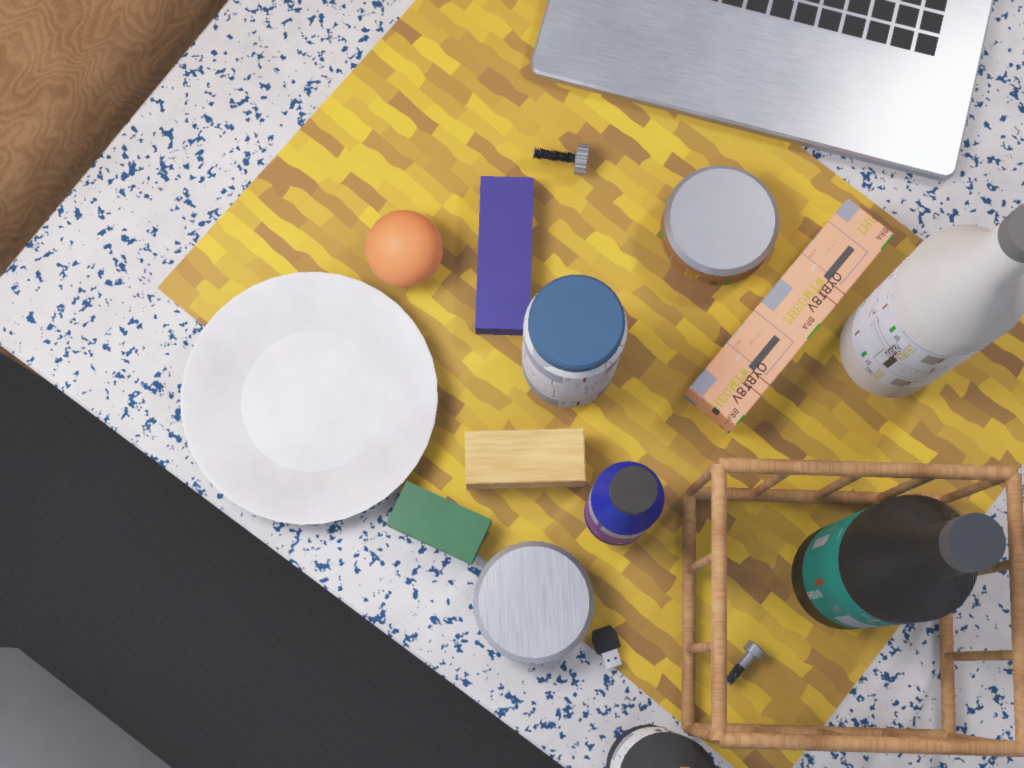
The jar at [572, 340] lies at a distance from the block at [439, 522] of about 18.1 cm.
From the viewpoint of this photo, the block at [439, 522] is 102.8 cm away.
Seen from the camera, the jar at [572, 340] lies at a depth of 93.8 cm.
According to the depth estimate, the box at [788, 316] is 104.1 cm from the camera.
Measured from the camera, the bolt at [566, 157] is 108.8 cm away.
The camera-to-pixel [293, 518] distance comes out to 102.7 cm.
